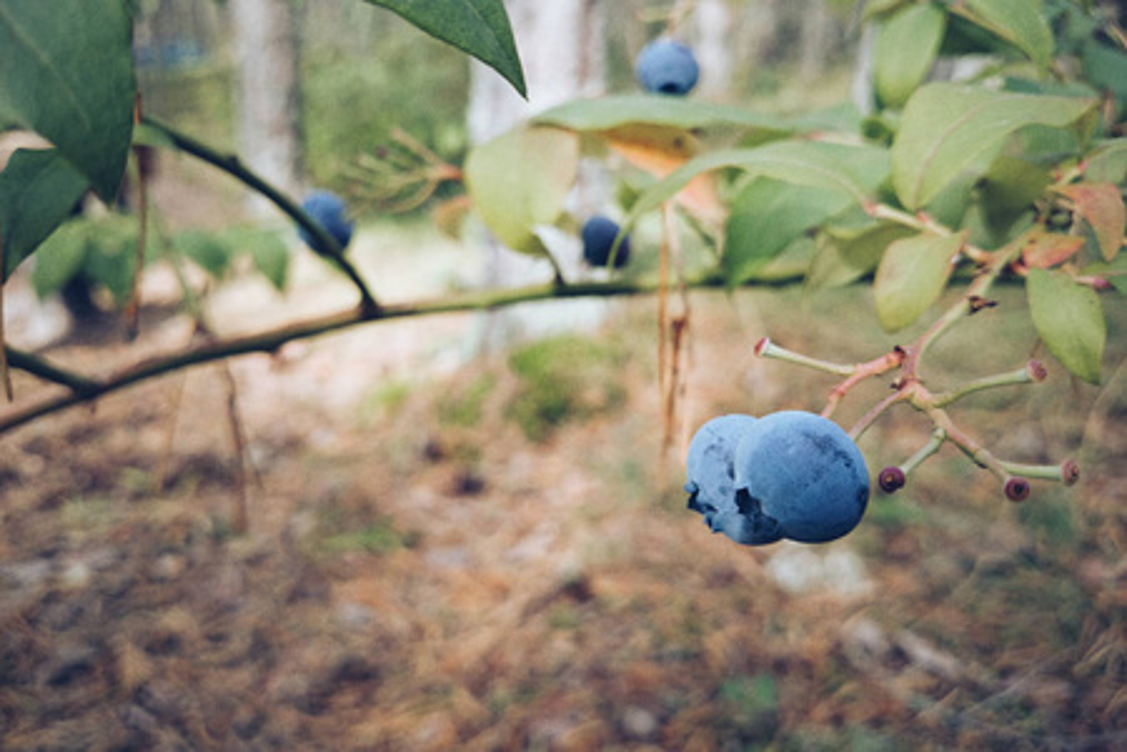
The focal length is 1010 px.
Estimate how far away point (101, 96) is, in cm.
5.2
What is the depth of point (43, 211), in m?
0.072
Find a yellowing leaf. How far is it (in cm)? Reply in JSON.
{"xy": [1068, 322], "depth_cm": 7.5}
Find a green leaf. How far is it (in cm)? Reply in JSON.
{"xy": [782, 166], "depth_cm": 8.4}
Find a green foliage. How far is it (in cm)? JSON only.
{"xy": [965, 134], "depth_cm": 7.8}
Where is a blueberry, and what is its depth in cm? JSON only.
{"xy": [802, 477], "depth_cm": 7.0}
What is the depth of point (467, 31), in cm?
5.7
